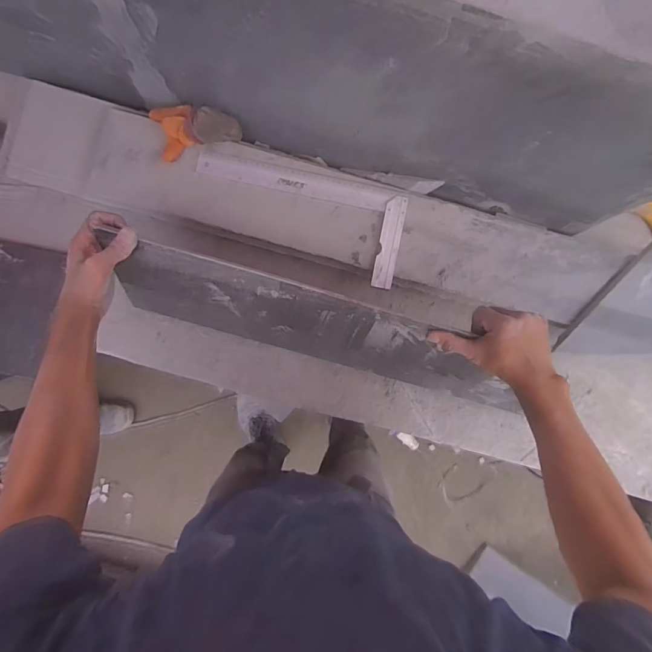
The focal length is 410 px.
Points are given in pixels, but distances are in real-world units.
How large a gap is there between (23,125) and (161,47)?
1.097ft

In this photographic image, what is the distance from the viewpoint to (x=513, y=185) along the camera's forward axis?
26.72 inches

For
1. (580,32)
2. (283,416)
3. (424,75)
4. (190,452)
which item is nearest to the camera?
(580,32)

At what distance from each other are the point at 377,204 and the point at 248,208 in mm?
220

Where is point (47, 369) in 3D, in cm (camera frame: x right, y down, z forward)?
(-32.2, 5.0, 47.6)

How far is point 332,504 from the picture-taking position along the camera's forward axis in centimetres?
42.5

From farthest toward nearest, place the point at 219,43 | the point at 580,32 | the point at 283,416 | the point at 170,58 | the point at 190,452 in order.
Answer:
the point at 190,452 → the point at 283,416 → the point at 170,58 → the point at 219,43 → the point at 580,32

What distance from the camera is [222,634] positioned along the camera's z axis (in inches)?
8.69

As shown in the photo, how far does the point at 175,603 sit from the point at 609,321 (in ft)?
2.580

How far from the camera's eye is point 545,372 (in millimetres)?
503

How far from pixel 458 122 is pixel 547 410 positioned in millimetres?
394

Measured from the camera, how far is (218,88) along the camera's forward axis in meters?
0.655

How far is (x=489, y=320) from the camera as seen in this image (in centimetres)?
52.5

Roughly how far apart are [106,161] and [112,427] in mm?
1059

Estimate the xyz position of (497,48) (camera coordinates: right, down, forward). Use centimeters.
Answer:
(17.6, -28.6, 42.2)

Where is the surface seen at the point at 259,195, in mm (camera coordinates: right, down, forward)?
(-113, -222, 695)

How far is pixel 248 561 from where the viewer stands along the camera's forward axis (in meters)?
0.294

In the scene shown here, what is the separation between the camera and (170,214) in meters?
0.702

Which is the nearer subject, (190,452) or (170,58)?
(170,58)

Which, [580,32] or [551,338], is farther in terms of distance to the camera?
[551,338]

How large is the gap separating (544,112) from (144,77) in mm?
590

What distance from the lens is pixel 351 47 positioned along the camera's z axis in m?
0.475

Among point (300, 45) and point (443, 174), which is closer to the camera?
point (300, 45)
